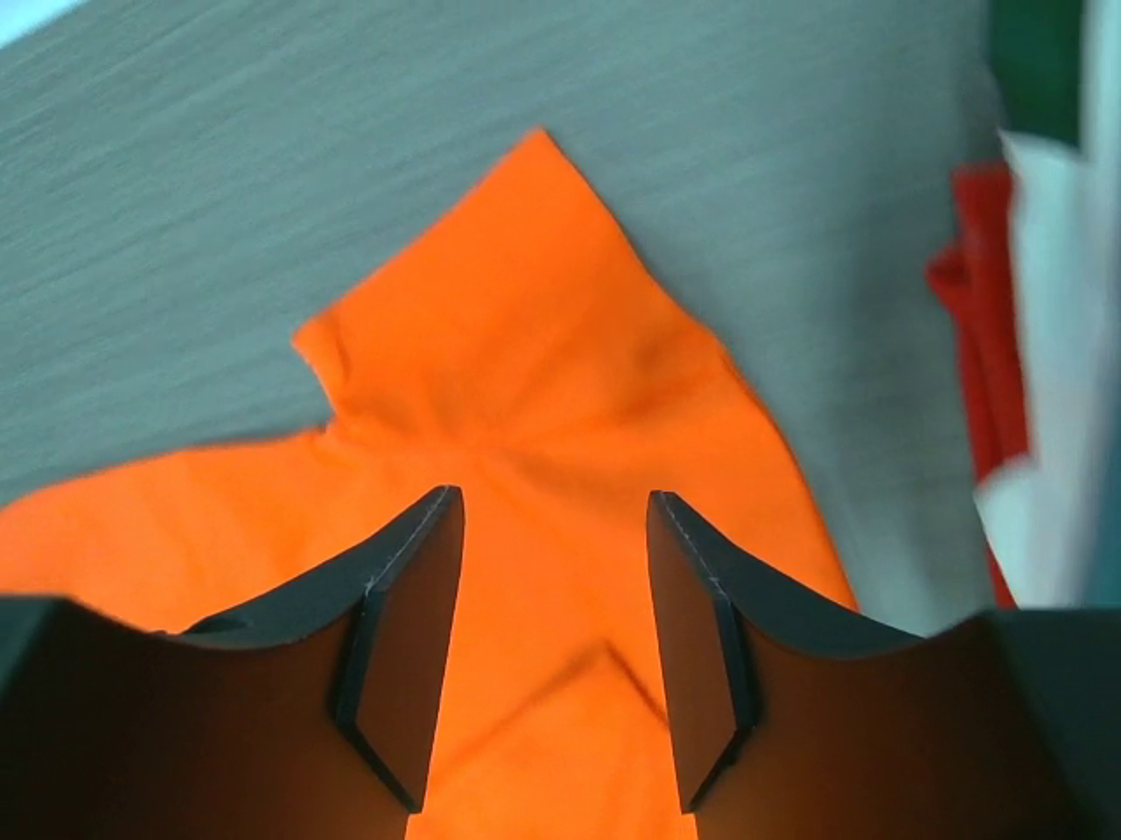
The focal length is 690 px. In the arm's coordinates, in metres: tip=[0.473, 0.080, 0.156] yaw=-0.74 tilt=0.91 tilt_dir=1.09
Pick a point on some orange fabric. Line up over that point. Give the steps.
Orange fabric: pixel (515, 366)
Where the gripper would land: (658, 464)
Error right in the image ≈ -0.060 m
Error up in the image ≈ 0.040 m
Image right, in the arm's axes = (cos(yaw), sin(yaw)) = (cos(-0.74), sin(-0.74)) = (0.738, -0.674)
Image up, in the arm's axes = (-sin(yaw), cos(yaw)) = (0.674, 0.738)
Move = error right × image right + error up × image up = -0.060 × (0.738, -0.674) + 0.040 × (0.674, 0.738) = (-0.017, 0.070) m
Target = tip + move = (0.473, 0.080) + (-0.017, 0.070) = (0.456, 0.150) m
Length of the move = √((-0.017)² + 0.070²) = 0.072 m
Lined up to begin with (within 0.02 m)? 0.072 ≥ 0.02, so no
